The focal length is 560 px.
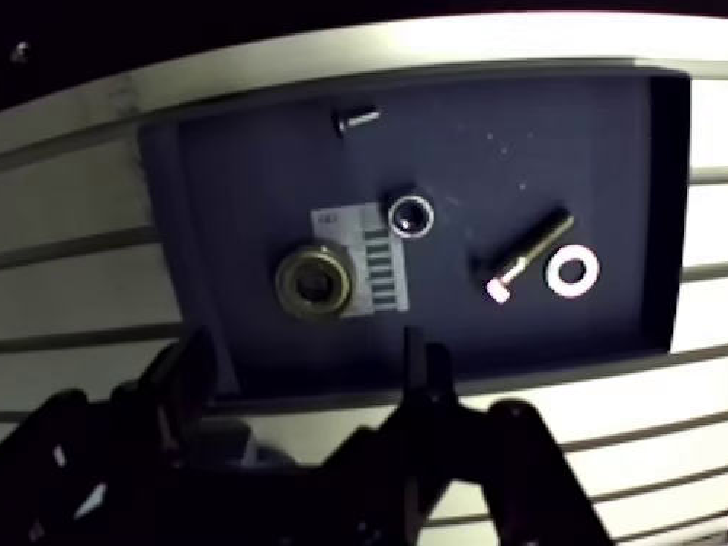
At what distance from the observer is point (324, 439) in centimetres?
28.5

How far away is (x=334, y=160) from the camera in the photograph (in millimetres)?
219

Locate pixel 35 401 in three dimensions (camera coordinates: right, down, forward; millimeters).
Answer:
(-198, 75, 286)

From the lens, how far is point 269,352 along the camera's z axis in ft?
0.84

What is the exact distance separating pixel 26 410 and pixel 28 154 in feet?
0.52

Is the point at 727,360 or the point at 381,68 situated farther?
the point at 727,360

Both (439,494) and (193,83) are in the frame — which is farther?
(193,83)

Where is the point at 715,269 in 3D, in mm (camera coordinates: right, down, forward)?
(177, -3, 241)

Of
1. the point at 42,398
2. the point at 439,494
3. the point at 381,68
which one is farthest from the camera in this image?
the point at 42,398

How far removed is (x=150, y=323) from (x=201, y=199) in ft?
0.24

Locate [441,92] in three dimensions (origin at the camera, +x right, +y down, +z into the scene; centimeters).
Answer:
(2.9, -7.0, 20.7)

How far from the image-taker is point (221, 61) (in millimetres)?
210

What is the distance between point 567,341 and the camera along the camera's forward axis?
0.25 meters

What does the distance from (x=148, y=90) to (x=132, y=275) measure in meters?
0.09

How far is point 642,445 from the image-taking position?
28.4cm

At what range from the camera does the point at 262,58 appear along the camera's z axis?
0.21 meters

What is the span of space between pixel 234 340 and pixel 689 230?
0.22 m

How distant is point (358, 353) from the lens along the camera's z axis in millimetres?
253

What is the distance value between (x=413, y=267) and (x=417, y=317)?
0.02 m

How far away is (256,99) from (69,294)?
0.489 feet

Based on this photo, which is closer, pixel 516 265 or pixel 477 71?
pixel 477 71

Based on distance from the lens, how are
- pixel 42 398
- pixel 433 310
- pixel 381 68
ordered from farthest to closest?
pixel 42 398
pixel 433 310
pixel 381 68

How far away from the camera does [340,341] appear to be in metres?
0.25
